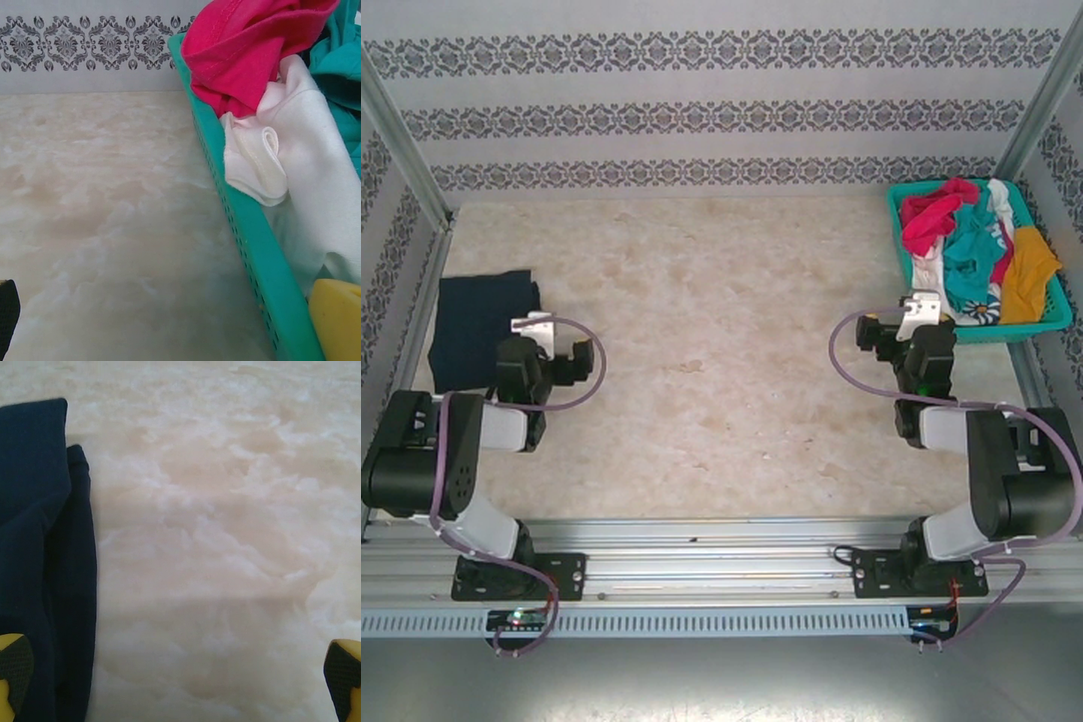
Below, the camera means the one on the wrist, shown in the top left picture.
* **distance the red-pink shirt @ <253, 46> to the spot at <101, 117>:** 27.0cm.
* **the spot at <85, 62>/the red-pink shirt @ <253, 46> closer to camera:** The red-pink shirt @ <253, 46>.
* **viewer distance to the spot at <317, 296>:** 9.3cm.
* **sensor-to-spot at <193, 234> distance:** 25.3cm.
* **the spot at <128, 339> depth:** 18.7cm.
